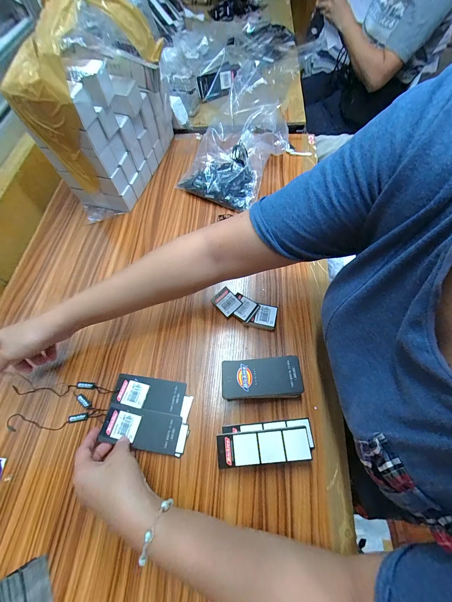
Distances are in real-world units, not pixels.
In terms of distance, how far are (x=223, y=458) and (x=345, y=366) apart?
19.5 centimetres

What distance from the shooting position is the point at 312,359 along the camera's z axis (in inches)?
15.08

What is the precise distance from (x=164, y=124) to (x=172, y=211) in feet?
0.733

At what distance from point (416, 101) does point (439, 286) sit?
0.431 feet

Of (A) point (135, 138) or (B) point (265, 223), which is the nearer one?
(B) point (265, 223)

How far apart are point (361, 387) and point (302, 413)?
137 mm

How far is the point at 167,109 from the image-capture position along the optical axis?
570 millimetres

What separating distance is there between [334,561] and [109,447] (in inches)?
11.27

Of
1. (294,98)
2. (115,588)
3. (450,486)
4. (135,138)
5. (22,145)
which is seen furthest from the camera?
(294,98)

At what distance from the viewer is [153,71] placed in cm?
46.1

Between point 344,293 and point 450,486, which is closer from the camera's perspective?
point 450,486

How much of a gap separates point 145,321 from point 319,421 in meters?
0.315

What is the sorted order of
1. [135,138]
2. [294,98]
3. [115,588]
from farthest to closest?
[294,98] > [135,138] > [115,588]

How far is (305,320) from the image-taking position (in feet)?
1.349

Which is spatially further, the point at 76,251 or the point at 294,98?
the point at 294,98

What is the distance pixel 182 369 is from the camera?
38.6 cm

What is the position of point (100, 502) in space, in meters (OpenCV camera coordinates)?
(-0.125, 0.201, 0.242)

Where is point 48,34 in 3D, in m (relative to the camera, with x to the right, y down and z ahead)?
(-0.229, -0.344, 0.313)

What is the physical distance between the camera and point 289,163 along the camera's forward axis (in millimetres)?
578

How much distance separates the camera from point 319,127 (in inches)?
39.17

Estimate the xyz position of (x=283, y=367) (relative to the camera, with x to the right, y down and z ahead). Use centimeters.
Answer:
(8.2, 9.4, 34.4)

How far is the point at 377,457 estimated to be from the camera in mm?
193

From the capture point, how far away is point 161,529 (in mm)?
221
